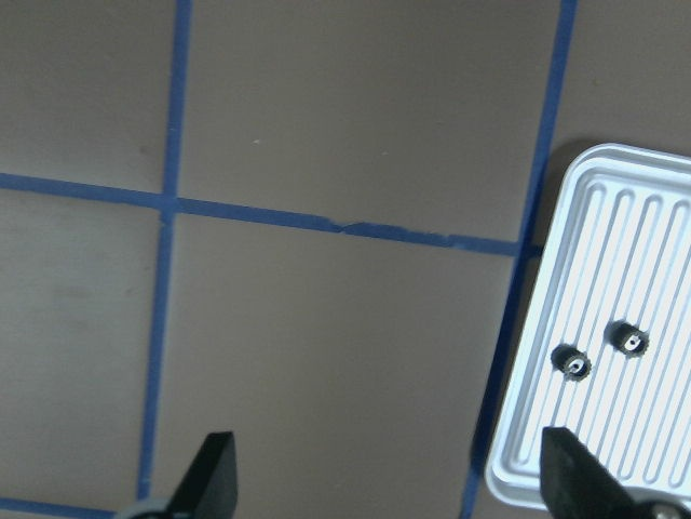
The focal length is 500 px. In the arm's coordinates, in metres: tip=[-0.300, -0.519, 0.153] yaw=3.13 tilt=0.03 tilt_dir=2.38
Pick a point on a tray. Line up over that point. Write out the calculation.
Tray: pixel (638, 238)
Going straight down, the gripper lands at: (359, 310)
Gap right in the picture ≈ 0.188 m
Gap up in the picture ≈ 0.044 m
Picture right, in the arm's axes = (cos(yaw), sin(yaw)) = (cos(3.13), sin(3.13)) = (-1.000, 0.012)
Picture up, in the arm's axes = (-sin(yaw), cos(yaw)) = (-0.012, -1.000)
Move = gap right × picture right + gap up × picture up = 0.188 × (-1.000, 0.012) + 0.044 × (-0.012, -1.000) = (-0.189, -0.042) m
New position = tip + move = (-0.300, -0.519) + (-0.189, -0.042) = (-0.489, -0.561) m
Length of the move = √((-0.189)² + (-0.042)²) = 0.194 m
Lined up already (within 0.02 m)? 0.194 ≥ 0.02, so no
